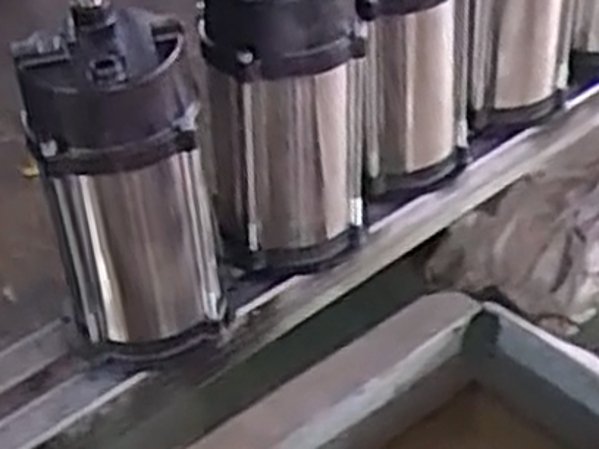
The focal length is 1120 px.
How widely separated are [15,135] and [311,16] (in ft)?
1.35

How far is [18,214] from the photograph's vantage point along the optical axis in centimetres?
104.6

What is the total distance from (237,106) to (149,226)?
119mm

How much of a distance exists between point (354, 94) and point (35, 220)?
352 mm

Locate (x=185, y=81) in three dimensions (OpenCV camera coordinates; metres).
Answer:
(-0.077, -0.096, 0.753)

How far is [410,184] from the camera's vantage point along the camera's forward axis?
1016 mm

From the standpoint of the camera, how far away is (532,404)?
94.9 centimetres

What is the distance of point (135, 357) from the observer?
0.85 meters

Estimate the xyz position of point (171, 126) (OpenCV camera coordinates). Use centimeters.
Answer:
(-8.6, -6.5, 74.2)

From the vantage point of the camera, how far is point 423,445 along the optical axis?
37.33 inches

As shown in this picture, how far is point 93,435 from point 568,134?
1.821 ft

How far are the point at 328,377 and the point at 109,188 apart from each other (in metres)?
0.22

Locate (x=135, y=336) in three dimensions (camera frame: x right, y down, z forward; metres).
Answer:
(-0.127, 0.087, 0.865)

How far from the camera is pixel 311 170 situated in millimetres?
910

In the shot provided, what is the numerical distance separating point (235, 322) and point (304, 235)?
107mm

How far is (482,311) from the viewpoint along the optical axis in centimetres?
90.9

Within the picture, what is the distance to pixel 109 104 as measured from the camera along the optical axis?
28.69 inches

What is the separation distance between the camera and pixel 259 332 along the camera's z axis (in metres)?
0.93
